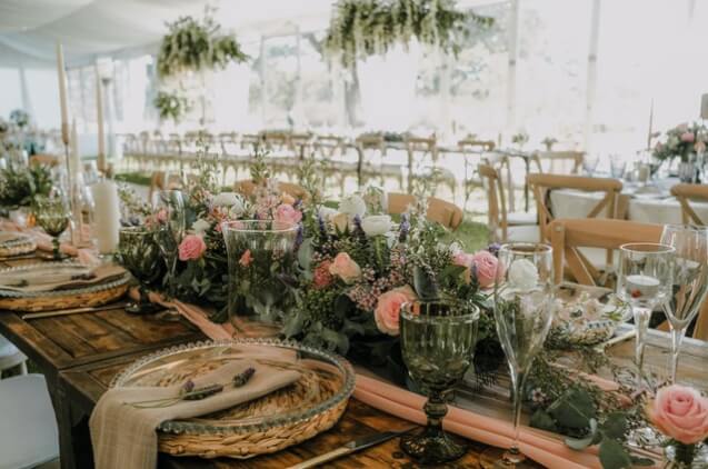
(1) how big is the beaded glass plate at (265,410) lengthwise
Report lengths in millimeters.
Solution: Approximately 324 millimeters.
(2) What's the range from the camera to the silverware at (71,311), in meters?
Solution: 1.734 meters.
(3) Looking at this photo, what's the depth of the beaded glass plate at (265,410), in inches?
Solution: Around 50.9 inches.
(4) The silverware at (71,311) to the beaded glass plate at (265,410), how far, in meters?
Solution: Around 0.588 meters, point to point.
